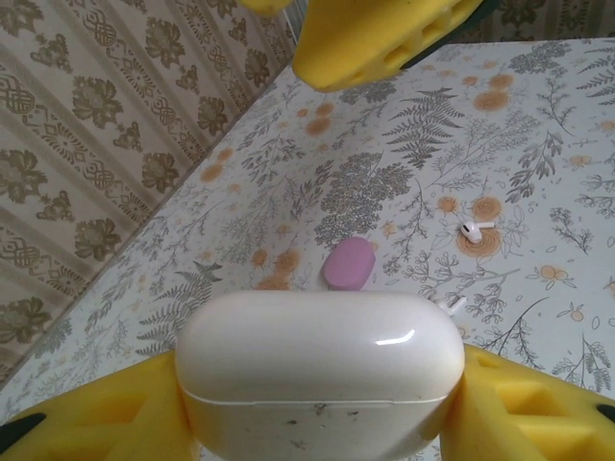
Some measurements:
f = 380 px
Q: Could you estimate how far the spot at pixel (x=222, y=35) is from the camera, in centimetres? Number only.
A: 64.2
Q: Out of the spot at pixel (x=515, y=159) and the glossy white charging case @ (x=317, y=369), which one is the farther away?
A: spot at pixel (x=515, y=159)
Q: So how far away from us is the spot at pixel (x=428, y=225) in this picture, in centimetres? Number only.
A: 39.4
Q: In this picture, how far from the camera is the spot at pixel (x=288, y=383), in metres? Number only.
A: 0.066
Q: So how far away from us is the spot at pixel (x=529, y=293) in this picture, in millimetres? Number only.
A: 316
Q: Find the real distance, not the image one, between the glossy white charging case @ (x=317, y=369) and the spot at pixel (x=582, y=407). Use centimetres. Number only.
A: 4.6
